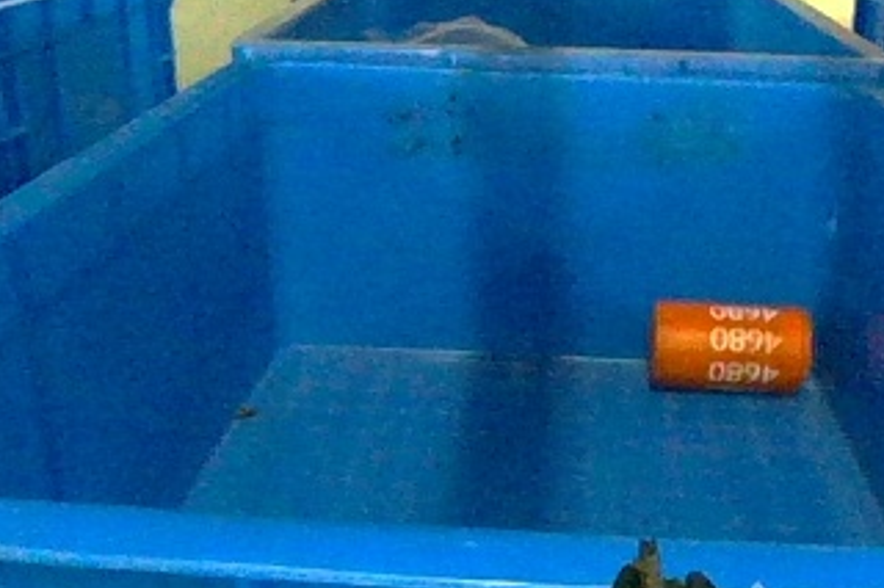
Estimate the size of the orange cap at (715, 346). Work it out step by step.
True size: about 7.7 cm
Edges: (654, 343), (811, 352)
Size in pixels = sqrt((811 - 654)^2 + (352 - 343)^2) = 157 px
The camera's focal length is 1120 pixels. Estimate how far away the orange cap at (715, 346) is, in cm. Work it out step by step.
Distance = focal length * true size / size in pixels = 1120 * 7.7 / 157 = 54.9 cm
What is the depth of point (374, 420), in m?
0.528
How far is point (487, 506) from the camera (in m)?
0.467
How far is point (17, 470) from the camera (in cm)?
31.6
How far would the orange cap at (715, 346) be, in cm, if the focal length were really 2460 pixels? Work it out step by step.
Distance = focal length * true size / size in pixels = 2460 * 7.7 / 157 = 120.6 cm
